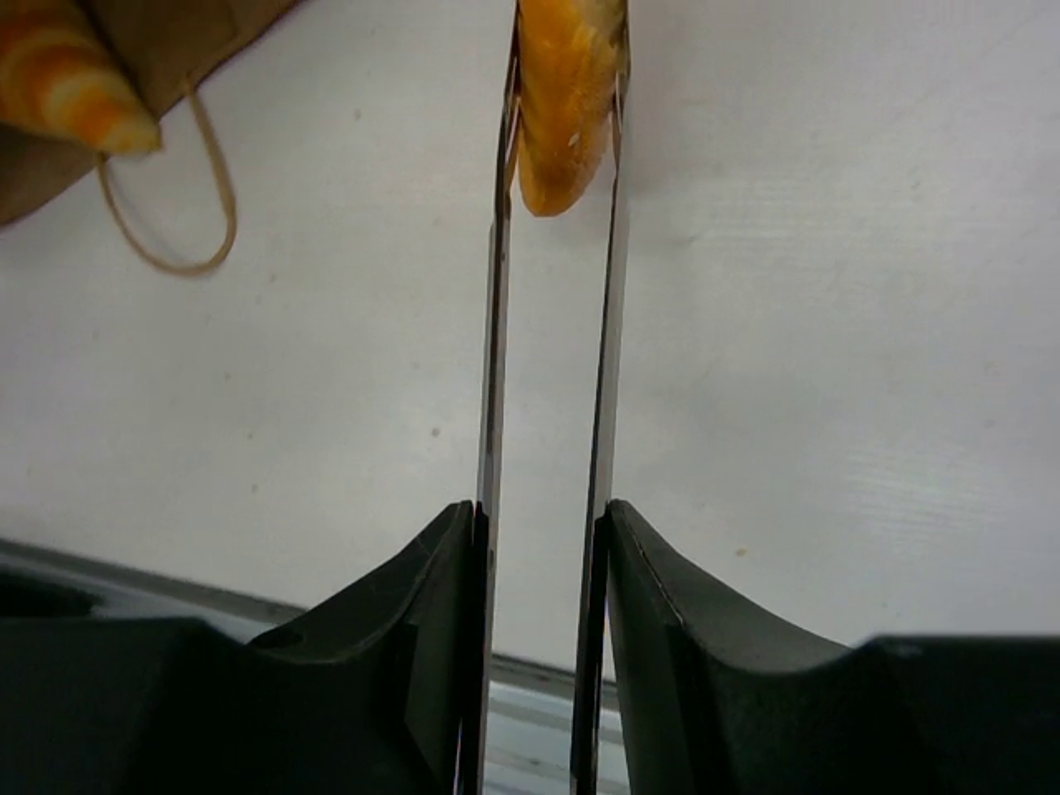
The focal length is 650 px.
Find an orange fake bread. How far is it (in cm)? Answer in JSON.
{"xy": [572, 57], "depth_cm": 14.7}
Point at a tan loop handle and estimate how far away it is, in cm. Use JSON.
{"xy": [201, 269], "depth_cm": 36.0}
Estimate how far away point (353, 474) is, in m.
0.352
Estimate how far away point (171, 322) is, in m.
0.373
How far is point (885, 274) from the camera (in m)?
0.265
